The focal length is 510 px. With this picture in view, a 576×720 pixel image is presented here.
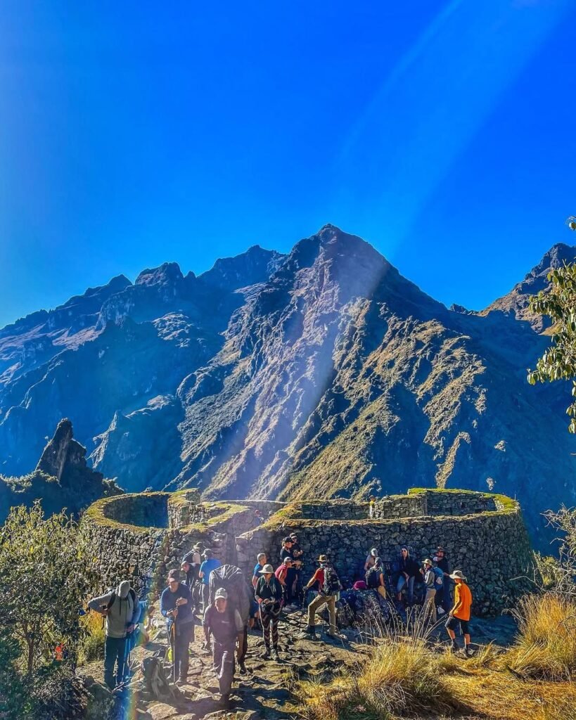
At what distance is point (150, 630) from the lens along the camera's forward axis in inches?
444

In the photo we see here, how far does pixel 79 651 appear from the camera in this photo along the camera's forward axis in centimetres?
1035

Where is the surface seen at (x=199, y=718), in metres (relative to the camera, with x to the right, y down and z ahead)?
(-1.26, 5.09, 7.20)

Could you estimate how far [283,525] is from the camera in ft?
44.7

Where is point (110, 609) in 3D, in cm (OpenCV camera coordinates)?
(-295, 415, 843)

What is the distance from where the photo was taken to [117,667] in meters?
8.71

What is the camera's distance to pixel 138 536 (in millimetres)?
14070

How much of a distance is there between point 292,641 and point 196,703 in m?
3.01

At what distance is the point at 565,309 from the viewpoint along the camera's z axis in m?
7.93

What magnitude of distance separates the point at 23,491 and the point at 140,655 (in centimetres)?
6786

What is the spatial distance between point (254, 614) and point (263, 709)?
3017 millimetres

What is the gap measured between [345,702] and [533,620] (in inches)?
206

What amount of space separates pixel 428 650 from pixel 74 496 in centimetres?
7009

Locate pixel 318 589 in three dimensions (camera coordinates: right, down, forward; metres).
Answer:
(0.68, 5.17, 11.45)

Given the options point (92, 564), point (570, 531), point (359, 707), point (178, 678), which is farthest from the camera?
point (92, 564)

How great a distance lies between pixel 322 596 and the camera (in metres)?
10.8

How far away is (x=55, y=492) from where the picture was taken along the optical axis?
69.8 meters

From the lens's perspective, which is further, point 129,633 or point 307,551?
point 307,551

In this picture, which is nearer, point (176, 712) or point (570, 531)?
point (176, 712)

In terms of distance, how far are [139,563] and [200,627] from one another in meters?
2.77

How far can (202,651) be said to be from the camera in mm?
10047

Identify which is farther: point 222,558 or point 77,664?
point 222,558

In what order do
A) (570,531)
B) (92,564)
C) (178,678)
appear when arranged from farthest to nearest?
(92,564)
(570,531)
(178,678)
